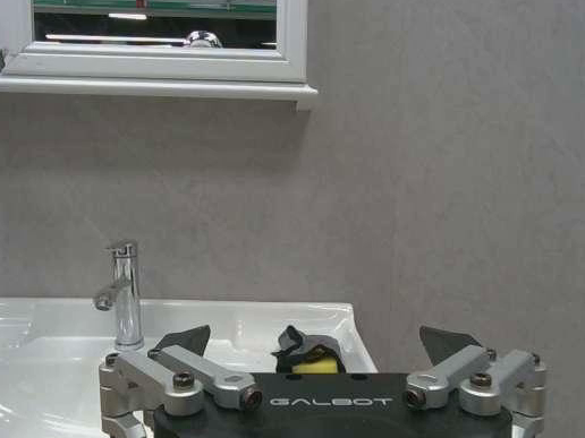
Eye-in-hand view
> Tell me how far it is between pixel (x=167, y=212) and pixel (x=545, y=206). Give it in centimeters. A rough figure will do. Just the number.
73
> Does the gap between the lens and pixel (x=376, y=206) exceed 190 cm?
No
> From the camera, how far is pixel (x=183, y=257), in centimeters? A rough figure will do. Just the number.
84
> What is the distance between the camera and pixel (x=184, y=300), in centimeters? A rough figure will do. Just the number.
84
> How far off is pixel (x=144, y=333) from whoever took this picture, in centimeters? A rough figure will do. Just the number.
81
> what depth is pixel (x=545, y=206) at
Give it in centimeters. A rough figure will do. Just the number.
86
